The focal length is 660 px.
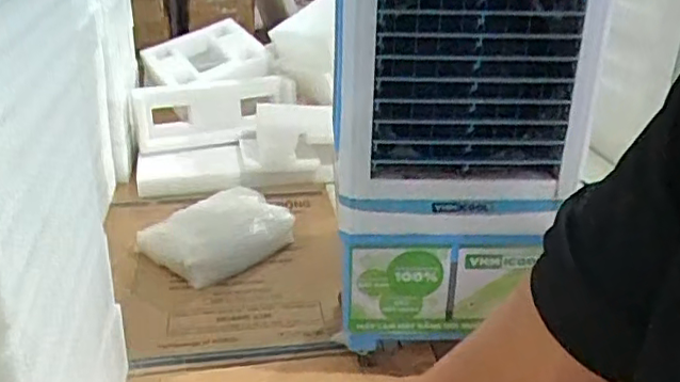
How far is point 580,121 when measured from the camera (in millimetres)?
1216

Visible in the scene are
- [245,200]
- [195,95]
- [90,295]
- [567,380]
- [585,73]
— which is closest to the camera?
[567,380]

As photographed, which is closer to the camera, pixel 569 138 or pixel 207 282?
pixel 569 138

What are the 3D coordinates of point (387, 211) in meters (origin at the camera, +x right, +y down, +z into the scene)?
(0.088, 0.039, 1.235)

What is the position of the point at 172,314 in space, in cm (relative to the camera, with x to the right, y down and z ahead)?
(-41.1, 30.2, 162.8)

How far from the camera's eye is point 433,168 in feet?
4.00

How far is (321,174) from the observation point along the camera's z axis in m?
2.32

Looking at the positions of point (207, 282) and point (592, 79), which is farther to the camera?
point (207, 282)

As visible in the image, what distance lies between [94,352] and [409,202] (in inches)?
26.39

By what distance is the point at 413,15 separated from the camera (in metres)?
1.09

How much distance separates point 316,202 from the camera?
6.905ft

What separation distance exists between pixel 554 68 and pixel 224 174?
55.47 inches

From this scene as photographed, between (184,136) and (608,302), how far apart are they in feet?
7.18

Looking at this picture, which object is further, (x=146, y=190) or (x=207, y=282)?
(x=146, y=190)

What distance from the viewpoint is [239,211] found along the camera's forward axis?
6.104 feet

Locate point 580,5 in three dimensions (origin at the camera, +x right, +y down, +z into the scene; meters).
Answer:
(0.404, -0.311, 1.118)

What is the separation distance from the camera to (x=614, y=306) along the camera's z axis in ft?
1.15

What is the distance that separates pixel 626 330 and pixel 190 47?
234.0 cm

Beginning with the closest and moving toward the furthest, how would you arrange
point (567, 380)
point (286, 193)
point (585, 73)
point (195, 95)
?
point (567, 380) → point (585, 73) → point (286, 193) → point (195, 95)

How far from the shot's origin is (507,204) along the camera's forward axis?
125.5cm

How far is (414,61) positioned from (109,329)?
80.5 cm

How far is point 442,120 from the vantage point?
1171mm

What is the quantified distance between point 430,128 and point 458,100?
0.07 m
